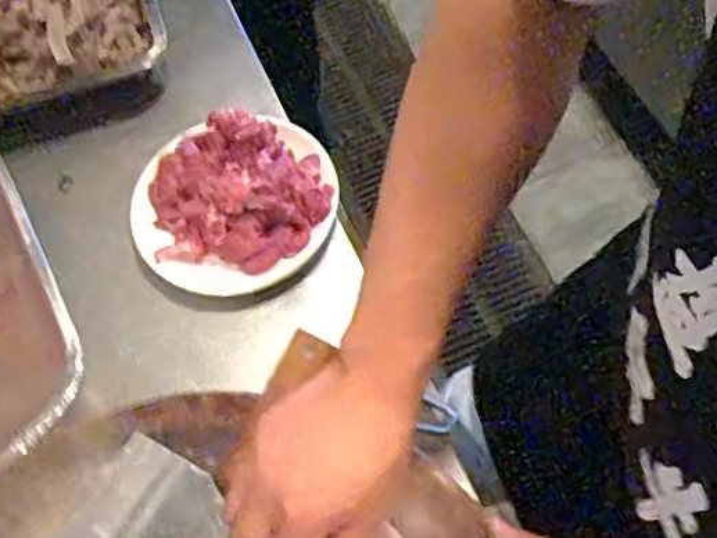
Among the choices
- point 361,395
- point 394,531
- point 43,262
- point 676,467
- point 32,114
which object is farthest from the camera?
point 32,114

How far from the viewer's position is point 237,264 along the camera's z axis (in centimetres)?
61.5

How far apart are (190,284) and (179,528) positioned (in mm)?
203

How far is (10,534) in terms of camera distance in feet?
1.542

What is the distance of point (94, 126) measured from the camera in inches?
27.46

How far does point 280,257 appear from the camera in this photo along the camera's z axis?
61.5 centimetres

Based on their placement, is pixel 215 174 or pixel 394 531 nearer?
pixel 394 531

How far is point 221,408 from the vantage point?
49.9 cm

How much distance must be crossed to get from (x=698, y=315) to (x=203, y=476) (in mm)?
311

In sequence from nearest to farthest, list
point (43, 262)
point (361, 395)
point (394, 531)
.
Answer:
point (361, 395) < point (394, 531) < point (43, 262)

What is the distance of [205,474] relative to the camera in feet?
1.561

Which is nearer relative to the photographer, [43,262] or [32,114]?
[43,262]

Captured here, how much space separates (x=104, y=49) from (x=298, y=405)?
1.402 feet

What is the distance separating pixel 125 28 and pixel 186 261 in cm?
24.9

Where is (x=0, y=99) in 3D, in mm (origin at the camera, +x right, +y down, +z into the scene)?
(-296, -141, 662)

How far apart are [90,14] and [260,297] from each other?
0.310 m

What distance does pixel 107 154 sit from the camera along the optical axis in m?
0.702

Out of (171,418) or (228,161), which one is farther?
(228,161)

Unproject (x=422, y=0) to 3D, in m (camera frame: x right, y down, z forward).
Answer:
(0.139, -0.585, 1.722)

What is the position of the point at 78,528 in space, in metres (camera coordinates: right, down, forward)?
(-0.164, 0.152, 0.467)

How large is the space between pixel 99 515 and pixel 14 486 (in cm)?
5.9

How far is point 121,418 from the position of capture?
49.5 cm

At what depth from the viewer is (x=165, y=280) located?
60.9 cm
